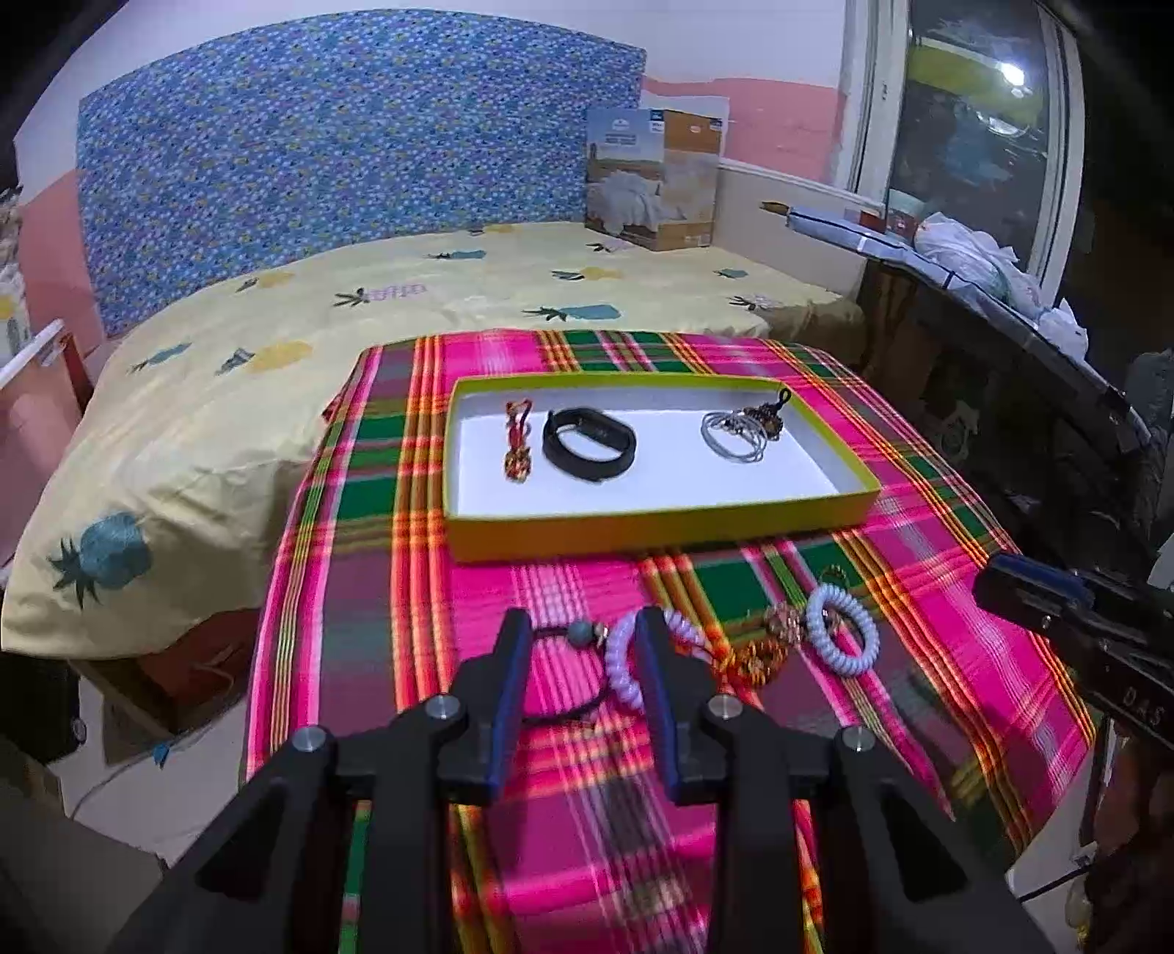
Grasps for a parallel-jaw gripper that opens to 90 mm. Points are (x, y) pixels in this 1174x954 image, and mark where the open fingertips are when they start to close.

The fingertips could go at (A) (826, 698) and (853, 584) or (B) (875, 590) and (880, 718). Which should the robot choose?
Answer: A

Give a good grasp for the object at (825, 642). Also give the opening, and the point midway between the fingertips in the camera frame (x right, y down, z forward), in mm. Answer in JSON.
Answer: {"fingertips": [[793, 589], [883, 679]], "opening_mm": 75, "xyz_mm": [139, 70, 208]}

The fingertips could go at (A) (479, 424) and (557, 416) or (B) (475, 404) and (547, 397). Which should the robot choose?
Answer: A

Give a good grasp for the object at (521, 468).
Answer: [[493, 433], [538, 419]]

